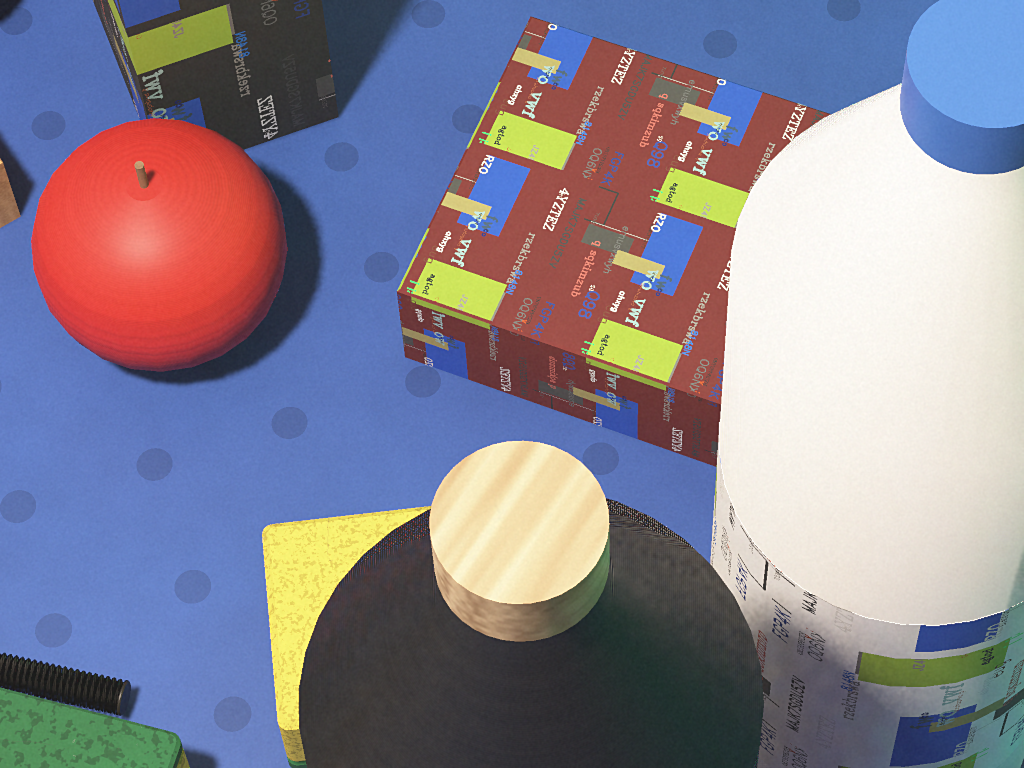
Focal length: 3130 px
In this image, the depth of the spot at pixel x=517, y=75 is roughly 88.5 cm.
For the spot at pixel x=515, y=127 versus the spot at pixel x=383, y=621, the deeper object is the spot at pixel x=515, y=127.
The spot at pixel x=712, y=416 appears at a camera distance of 84.4 cm.
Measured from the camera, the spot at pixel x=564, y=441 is 87.5 cm away.
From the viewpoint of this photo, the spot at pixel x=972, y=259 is 58.3 cm away.
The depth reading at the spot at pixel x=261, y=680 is 84.5 cm.
